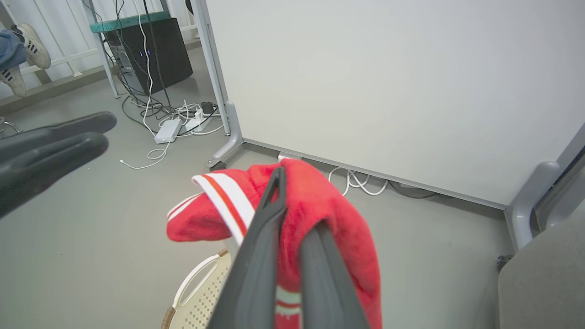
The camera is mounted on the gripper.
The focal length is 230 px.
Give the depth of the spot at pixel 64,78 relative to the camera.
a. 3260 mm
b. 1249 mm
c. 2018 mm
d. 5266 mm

c.

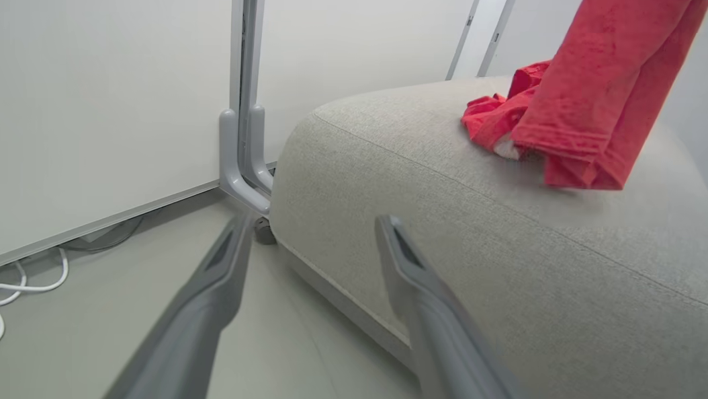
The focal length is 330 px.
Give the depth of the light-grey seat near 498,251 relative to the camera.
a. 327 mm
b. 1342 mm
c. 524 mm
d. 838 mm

a.

